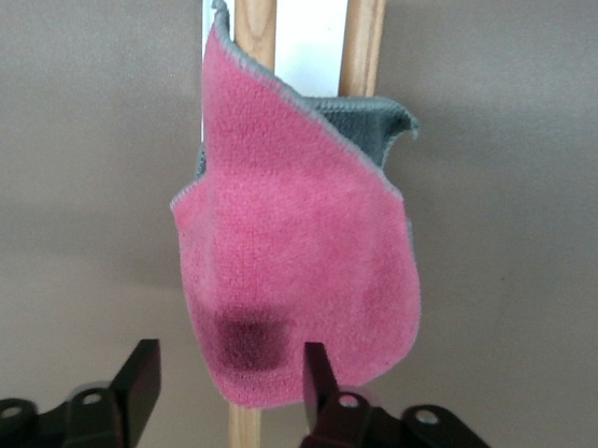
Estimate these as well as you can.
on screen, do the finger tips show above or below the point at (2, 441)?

above

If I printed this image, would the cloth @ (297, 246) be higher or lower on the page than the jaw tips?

higher

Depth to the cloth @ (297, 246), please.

6.2 in

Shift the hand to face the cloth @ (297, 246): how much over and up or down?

right 1.0 in, up 2.1 in

